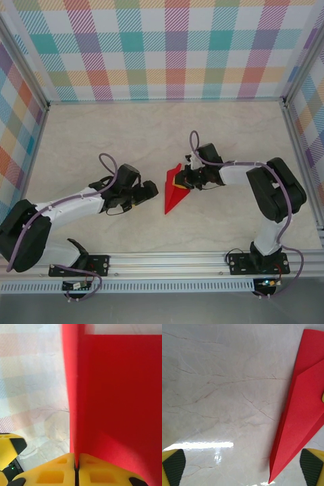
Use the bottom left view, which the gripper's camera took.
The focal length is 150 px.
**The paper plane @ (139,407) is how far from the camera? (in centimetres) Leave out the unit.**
7.9

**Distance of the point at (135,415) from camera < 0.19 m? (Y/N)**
Y

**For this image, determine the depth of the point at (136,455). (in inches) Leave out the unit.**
3.5

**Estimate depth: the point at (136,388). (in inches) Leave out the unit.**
3.0

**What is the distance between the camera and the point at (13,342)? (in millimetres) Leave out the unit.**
211

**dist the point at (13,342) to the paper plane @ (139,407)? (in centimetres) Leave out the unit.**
20.3

